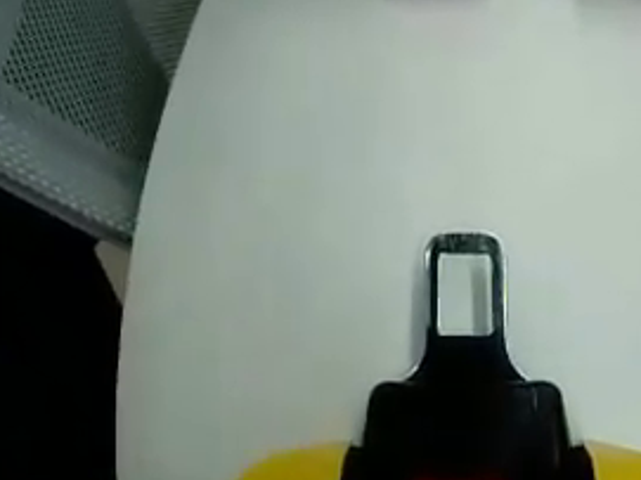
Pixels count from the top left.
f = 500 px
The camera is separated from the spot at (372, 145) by 7.1 inches.
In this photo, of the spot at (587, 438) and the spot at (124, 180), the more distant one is the spot at (124, 180).
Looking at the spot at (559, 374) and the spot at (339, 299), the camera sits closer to the spot at (559, 374).
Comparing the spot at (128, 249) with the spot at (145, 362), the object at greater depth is the spot at (128, 249).
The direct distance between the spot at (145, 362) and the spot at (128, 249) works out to 2.0 inches.
